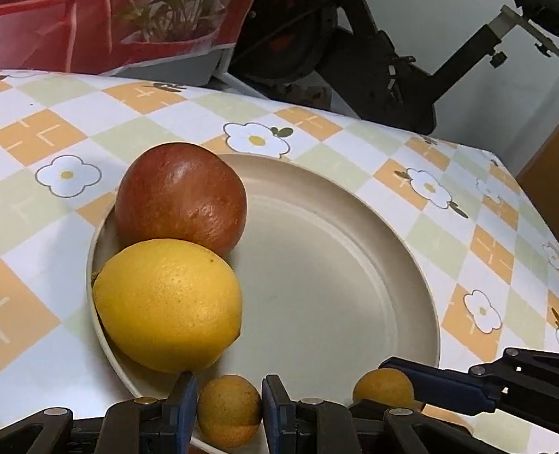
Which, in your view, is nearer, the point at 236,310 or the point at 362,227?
the point at 236,310

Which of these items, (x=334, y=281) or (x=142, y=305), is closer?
(x=142, y=305)

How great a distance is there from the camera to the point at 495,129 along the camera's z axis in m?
1.24

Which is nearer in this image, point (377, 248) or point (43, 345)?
point (43, 345)

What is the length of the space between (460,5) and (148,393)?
140.8cm

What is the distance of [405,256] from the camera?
0.26 metres

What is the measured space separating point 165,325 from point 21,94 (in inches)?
10.53

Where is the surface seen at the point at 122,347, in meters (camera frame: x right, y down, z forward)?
(-0.062, 0.047, 0.149)

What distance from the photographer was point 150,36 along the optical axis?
2.948 feet

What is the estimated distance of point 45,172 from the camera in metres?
0.23

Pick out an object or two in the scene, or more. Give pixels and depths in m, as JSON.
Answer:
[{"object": "reddish-brown fruit", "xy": [181, 199], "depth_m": 0.176}, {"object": "beige plate", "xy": [345, 267], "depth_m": 0.259}, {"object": "small brown-yellow round fruit", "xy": [230, 411], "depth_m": 0.134}, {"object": "exercise bike", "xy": [370, 68], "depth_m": 1.105}, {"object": "yellow lemon", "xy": [167, 304], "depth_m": 0.145}]

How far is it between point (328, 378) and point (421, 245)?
0.16 metres

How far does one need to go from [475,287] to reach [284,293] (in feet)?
0.60

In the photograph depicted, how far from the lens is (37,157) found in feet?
0.78

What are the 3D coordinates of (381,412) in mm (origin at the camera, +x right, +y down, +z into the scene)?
(44, 74, 152)

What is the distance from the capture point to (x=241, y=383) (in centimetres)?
14.5

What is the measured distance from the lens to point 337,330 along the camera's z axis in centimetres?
22.6

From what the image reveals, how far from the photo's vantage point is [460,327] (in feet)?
0.90
